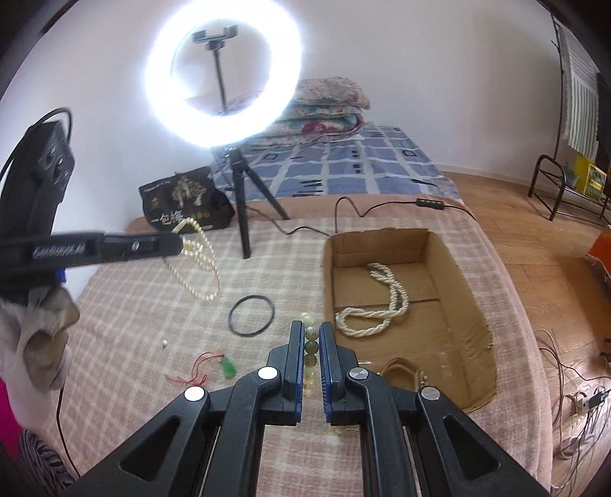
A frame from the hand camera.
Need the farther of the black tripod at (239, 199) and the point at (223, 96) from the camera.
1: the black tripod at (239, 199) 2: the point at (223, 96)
1
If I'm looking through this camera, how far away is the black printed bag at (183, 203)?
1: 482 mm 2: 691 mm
1
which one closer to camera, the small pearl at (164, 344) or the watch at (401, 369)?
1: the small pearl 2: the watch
2
